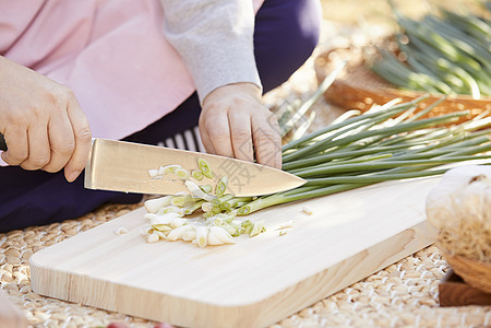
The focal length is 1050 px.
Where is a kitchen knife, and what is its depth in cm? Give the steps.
Pixel: (146, 159)
Edge pixels: (87, 163), (303, 180)
Size in pixels = sqrt((303 - 87)^2 + (180 - 163)^2) = 217 px
Real size: about 19.5 cm
Distance from the camera = focal length * real size / size in pixels = 1050 * 19.5 / 217 = 94.4 cm
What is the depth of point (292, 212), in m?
0.978
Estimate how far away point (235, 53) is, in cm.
107.2
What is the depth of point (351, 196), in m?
1.009
